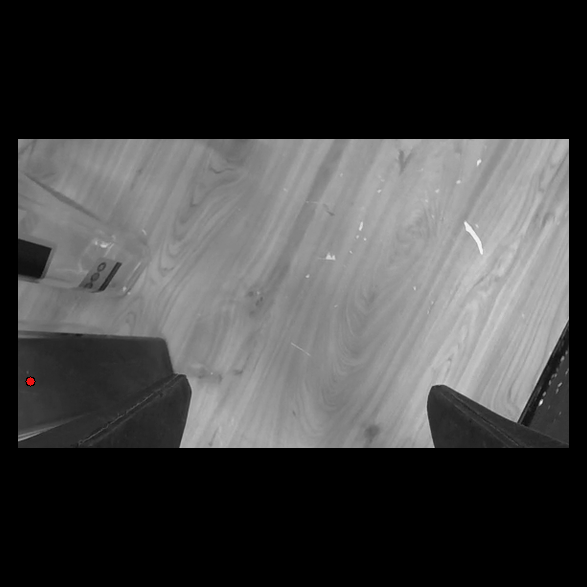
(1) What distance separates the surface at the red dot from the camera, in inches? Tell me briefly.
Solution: Around 9.9 inches.
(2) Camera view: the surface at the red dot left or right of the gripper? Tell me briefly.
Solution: I'd say left.
